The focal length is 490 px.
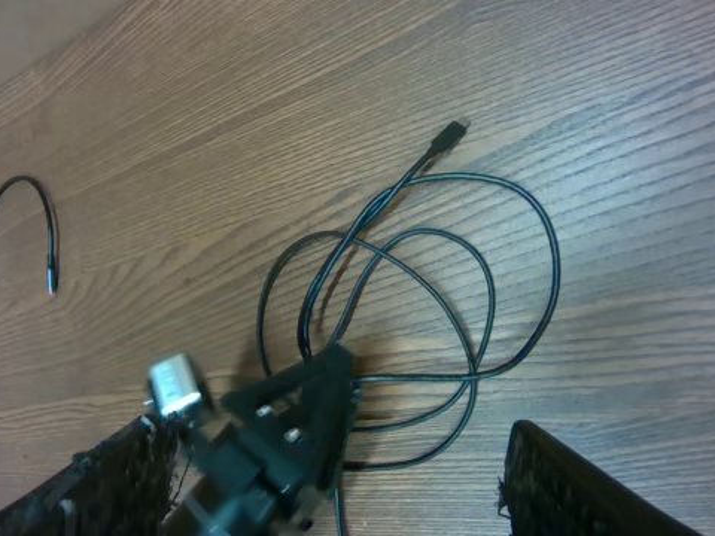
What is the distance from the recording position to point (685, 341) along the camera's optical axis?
0.934 ft

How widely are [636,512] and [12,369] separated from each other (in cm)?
66.2

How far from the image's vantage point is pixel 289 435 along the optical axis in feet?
0.85

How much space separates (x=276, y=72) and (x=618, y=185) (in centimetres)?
27.4

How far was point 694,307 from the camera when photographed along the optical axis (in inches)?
11.14

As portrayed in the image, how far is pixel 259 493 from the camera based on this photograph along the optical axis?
244mm

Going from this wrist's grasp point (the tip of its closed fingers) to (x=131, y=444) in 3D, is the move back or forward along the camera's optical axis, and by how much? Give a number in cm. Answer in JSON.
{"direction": "back", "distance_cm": 1.9}

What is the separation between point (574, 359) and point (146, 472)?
0.946 ft

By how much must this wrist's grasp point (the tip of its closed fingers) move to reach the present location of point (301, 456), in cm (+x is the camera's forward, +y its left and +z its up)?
(15.6, 2.7, -6.4)

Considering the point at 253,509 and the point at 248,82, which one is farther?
the point at 248,82

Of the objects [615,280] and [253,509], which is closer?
[253,509]

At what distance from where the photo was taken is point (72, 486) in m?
0.06

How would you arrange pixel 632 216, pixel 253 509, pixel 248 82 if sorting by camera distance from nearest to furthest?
pixel 253 509
pixel 632 216
pixel 248 82

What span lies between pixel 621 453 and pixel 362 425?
0.569 feet

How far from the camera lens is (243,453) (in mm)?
252

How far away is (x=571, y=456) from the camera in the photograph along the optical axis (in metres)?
0.08

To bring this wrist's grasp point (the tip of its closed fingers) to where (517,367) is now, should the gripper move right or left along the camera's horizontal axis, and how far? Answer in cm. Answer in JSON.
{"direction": "right", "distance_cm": 10.9}

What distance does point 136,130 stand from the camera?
0.47m

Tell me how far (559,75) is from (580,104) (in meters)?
0.02

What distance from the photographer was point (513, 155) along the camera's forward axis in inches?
12.74

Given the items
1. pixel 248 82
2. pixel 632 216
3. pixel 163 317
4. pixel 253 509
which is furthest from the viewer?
pixel 163 317

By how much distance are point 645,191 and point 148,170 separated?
0.41 metres

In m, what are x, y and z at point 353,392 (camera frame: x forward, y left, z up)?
(0.366, 0.003, -0.094)

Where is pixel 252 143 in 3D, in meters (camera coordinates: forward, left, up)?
(0.410, 0.090, 0.106)

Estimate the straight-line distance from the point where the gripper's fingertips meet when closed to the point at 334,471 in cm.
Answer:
24.9

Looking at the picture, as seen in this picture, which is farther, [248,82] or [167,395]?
[248,82]

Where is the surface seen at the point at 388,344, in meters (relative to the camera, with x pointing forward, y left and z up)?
(0.360, -0.022, -0.057)
